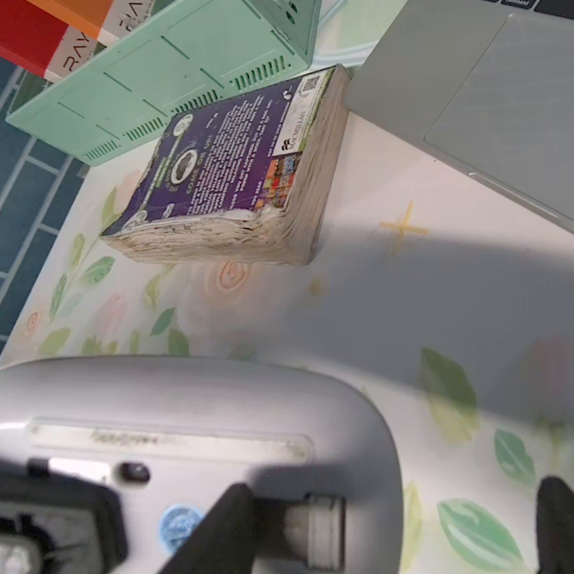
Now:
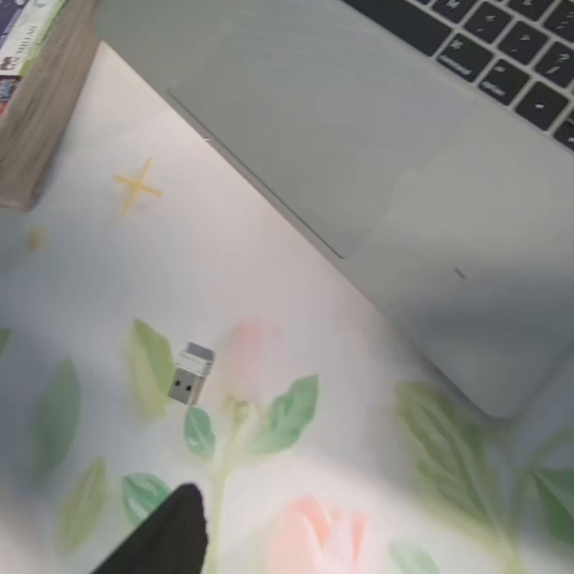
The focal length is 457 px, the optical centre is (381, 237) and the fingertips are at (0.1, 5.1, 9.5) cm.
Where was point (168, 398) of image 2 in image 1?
[471, 422]
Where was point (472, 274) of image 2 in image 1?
out of view
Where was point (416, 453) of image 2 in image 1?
out of view
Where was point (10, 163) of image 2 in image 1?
[298, 223]
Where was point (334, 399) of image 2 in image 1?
out of view
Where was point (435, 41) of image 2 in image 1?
out of view
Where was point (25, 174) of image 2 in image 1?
[306, 232]
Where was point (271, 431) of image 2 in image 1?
out of view
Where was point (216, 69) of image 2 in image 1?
[468, 113]
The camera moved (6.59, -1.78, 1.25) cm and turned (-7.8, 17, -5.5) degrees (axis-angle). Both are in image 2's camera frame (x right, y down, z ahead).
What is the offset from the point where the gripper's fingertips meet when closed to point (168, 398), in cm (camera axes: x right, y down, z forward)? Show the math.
Match in image 1: (471, 422)
Lens distortion: small
Corrected for the turn = (471, 422) rotated by (7.8, -17, 5.5) degrees = (319, 352)
Disparity in x = 319 - 168 = 151 px
Pixels from centre = 319 - 381 = -62 px
Depth = (focal length × move right - pixels from centre × move ahead) / disparity = (457 × 6.59 - (-62) × 1.25) / 151 = (3011.63 - (-77.5)) / 151 = 3089.13 / 151 = 20.5 cm
Right of the camera ≈ -9.6 cm
Down from the camera ≈ 6.7 cm
Offset = (right, down, depth) - fingertips = (-9.6, 6.7, 20.5) - (0.1, 5.1, 9.5) = (-9.7, 1.6, 11.0) cm
Is that point where the fingertips would close? no
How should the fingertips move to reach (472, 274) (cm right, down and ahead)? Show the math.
Match in image 1: out of view, so can't triangulate
Estimated depth ≈ 17.8 cm
Right of the camera ≈ 3.6 cm
Down from the camera ≈ 1.3 cm
Offset = (right, down, depth) - fingertips = (3.6, 1.3, 17.8) - (0.1, 5.1, 9.5) = (3.5, -3.8, 8.3) cm
Is that point where the fingertips would close? no
